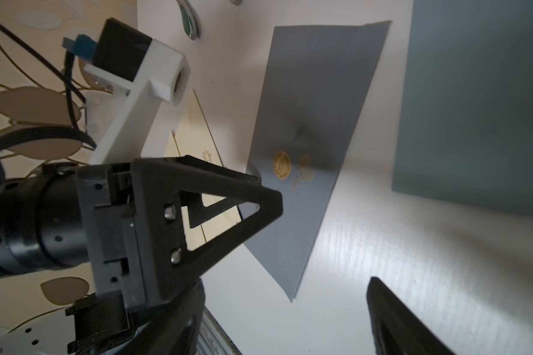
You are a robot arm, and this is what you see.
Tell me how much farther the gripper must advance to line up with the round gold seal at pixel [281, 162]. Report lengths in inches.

4.5in

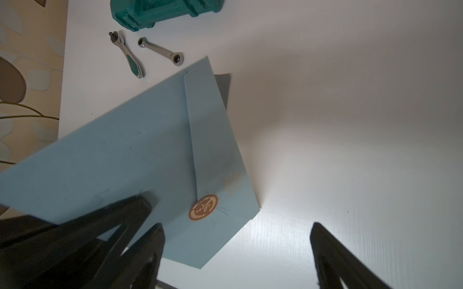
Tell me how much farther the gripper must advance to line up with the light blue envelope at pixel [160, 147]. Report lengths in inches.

1.1in

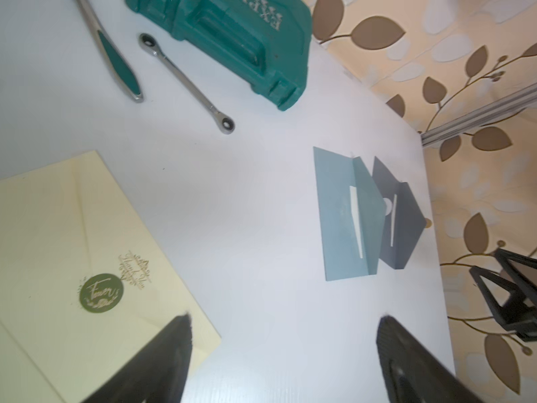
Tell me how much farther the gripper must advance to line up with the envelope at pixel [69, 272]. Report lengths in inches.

3.1in

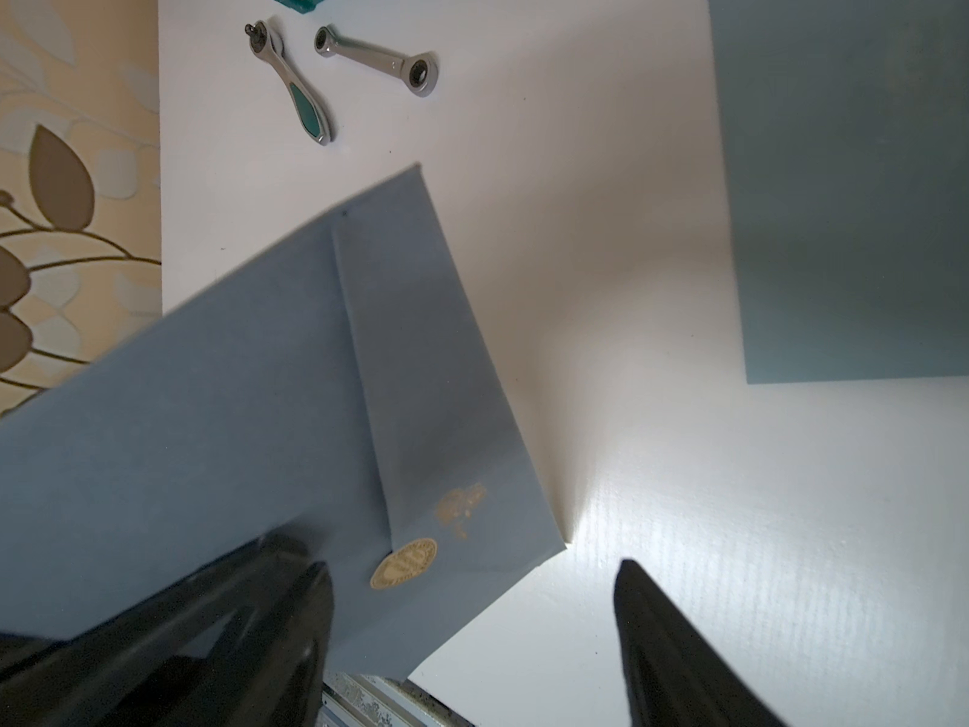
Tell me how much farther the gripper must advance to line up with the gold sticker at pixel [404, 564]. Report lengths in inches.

1.6in

